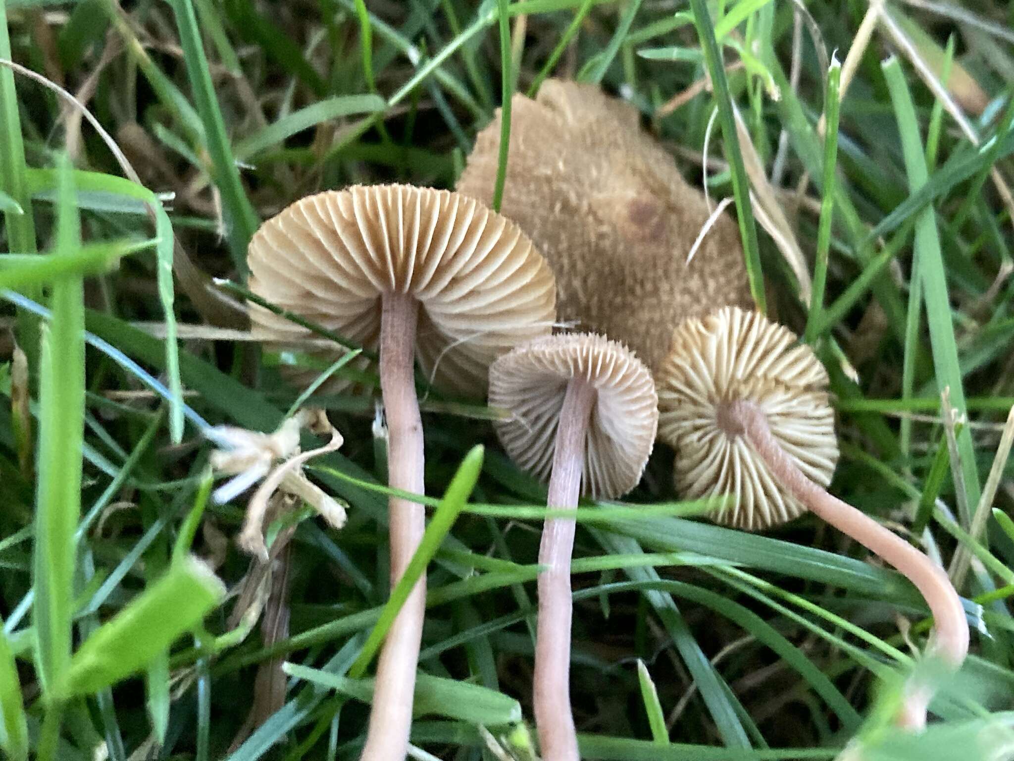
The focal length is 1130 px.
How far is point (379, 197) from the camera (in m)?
0.099
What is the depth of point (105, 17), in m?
0.125
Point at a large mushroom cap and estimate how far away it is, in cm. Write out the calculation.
Position in the image: (403, 258)
Edge pixels: (250, 248), (555, 300)
Size in pixels = sqrt((555 - 250)**2 + (300 - 248)**2) = 309 px
Actual size ~ 3.0 cm
Distance from the camera = focal length * actual size / size in pixels = 1130 * 3.0 / 309 = 11.0 cm
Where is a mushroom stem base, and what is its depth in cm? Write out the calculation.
Position in the image: (870, 541)
Edge pixels: (742, 401), (958, 666)
Size in pixels = sqrt((958 - 742)**2 + (666 - 401)**2) = 342 px
Actual size ~ 3.3 cm
Distance from the camera = focal length * actual size / size in pixels = 1130 * 3.3 / 342 = 10.9 cm
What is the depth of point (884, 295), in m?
0.129
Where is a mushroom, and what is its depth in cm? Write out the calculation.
Position in the image: (780, 454)
Edge pixels: (680, 326), (956, 667)
Size in pixels = sqrt((956 - 680)**2 + (667 - 326)**2) = 439 px
Actual size ~ 4.6 cm
Distance from the camera = focal length * actual size / size in pixels = 1130 * 4.6 / 439 = 11.8 cm
